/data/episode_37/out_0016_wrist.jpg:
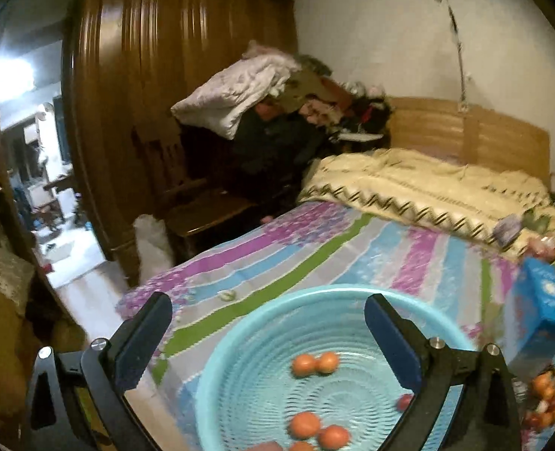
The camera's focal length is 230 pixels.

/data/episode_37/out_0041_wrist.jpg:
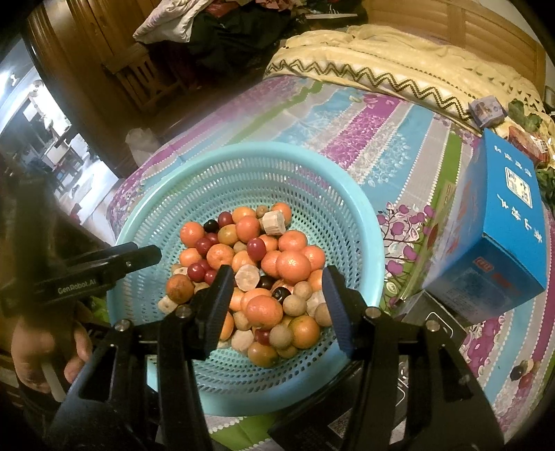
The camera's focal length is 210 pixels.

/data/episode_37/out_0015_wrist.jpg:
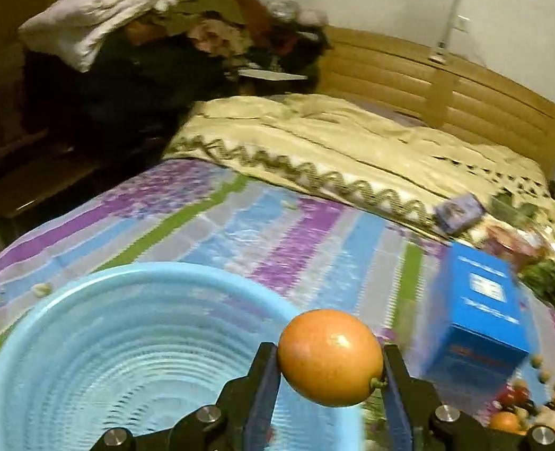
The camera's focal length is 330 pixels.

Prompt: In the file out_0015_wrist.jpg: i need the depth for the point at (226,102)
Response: Maybe 121.5 centimetres.

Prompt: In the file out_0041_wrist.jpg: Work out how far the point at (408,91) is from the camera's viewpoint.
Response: Estimated at 44.9 centimetres.

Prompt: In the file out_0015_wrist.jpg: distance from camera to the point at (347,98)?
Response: About 171.2 centimetres from the camera.

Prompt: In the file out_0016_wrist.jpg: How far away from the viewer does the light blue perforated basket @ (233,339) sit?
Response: Estimated at 25.6 centimetres.

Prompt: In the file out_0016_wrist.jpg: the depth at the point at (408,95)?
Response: About 139.9 centimetres from the camera.

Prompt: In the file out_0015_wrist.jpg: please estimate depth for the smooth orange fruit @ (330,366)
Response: The camera is 9.5 centimetres from the smooth orange fruit @ (330,366).

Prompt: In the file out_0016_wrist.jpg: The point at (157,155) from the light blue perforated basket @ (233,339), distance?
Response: ~122.6 centimetres

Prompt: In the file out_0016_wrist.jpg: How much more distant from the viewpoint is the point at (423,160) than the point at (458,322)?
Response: Close to 78.5 centimetres.

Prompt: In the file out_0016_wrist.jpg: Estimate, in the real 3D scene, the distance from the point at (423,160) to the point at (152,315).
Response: About 144.3 centimetres apart.

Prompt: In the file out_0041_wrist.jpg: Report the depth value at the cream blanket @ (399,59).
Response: Around 52.8 centimetres.

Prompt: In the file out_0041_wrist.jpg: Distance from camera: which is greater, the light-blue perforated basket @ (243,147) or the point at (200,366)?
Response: I think the light-blue perforated basket @ (243,147).

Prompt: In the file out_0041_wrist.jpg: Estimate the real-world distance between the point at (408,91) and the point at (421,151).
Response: That's roughly 26.5 centimetres.

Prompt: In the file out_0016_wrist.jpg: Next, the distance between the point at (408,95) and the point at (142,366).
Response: Somewhere around 203.2 centimetres.

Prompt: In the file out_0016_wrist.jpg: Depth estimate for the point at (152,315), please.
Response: About 8.5 centimetres from the camera.

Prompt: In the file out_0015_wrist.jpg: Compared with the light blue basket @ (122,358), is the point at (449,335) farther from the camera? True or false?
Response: false

